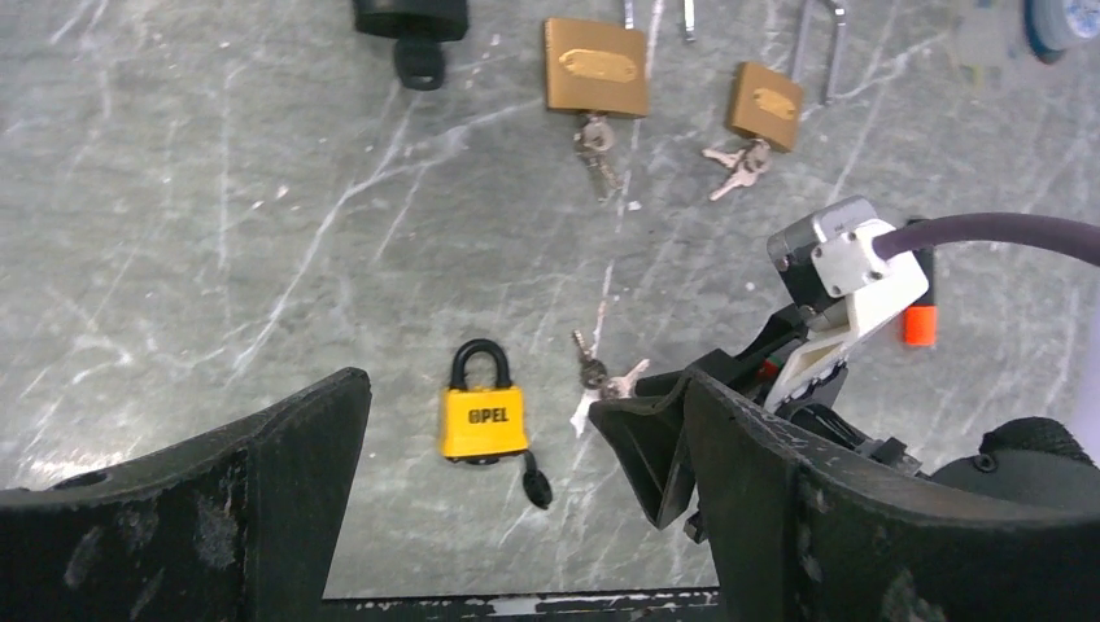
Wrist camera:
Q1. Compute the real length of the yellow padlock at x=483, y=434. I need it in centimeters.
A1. 6.8 centimeters

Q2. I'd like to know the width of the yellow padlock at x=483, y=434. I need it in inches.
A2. 1.7 inches

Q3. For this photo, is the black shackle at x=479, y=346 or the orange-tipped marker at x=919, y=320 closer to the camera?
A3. the black shackle

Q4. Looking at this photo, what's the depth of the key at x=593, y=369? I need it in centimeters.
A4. 35.7 centimeters

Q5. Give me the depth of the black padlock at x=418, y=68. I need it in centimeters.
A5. 28.3 centimeters

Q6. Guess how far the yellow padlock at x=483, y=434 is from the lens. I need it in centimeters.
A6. 30.2 centimeters

